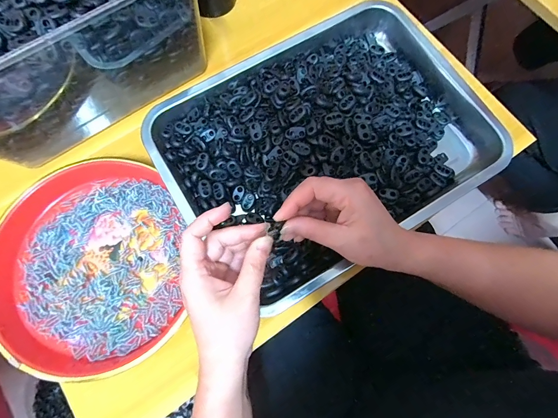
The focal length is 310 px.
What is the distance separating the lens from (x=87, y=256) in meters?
0.35

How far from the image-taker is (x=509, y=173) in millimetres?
699

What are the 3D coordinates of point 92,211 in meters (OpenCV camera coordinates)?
(-0.211, 0.003, 0.364)

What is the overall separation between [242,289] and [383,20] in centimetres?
39.1

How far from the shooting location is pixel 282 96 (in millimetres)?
351

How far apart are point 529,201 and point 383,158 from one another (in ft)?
2.08

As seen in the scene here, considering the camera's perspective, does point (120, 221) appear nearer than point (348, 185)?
No

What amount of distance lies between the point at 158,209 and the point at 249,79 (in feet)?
0.63

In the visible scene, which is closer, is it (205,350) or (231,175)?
(205,350)

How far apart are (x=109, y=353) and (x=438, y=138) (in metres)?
0.44

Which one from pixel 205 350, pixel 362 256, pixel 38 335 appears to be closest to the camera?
pixel 205 350

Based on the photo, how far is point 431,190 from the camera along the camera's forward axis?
348 millimetres

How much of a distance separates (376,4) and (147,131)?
1.077ft

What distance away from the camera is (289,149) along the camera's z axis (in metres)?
0.34

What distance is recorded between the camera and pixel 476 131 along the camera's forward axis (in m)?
0.37

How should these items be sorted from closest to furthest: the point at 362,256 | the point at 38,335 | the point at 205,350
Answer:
1. the point at 205,350
2. the point at 362,256
3. the point at 38,335

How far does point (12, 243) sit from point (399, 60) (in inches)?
20.18

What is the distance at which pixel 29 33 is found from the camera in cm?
29.7

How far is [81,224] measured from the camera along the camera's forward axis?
1.189 ft

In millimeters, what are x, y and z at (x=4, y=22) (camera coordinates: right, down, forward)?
(-256, -175, 303)

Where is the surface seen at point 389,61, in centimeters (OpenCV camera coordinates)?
(14.6, -19.5, 40.7)

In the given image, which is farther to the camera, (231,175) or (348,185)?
(231,175)

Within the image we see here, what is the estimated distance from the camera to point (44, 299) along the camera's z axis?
34.1 cm
